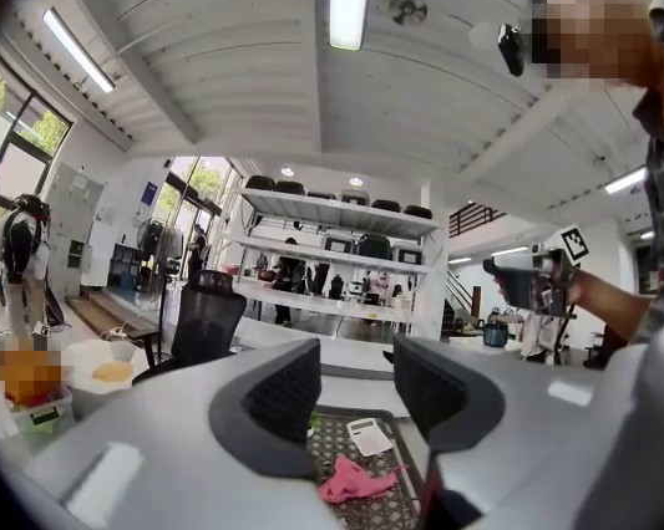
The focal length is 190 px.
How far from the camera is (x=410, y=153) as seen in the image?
6.387 feet

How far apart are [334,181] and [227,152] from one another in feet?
17.03

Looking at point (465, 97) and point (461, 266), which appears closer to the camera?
point (465, 97)

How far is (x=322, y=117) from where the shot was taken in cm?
154.8

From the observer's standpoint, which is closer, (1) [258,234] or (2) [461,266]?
(2) [461,266]

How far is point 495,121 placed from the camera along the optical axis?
3.564 ft

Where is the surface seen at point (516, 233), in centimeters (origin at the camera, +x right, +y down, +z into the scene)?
(395.9, -61.9, 290.0)

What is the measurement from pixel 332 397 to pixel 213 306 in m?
1.23

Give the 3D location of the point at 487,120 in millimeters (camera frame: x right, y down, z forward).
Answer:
(1459, -1377, 1115)

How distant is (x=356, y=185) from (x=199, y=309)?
6794 mm

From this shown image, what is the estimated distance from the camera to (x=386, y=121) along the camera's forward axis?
5.086 feet

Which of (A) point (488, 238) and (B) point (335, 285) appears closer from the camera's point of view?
(A) point (488, 238)

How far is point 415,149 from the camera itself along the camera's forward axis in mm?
1856

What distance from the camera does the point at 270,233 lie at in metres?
7.30

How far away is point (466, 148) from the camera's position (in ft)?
5.17

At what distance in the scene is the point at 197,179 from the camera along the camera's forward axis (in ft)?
15.16

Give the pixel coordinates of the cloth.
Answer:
[355,478]

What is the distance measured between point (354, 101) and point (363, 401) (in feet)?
9.12
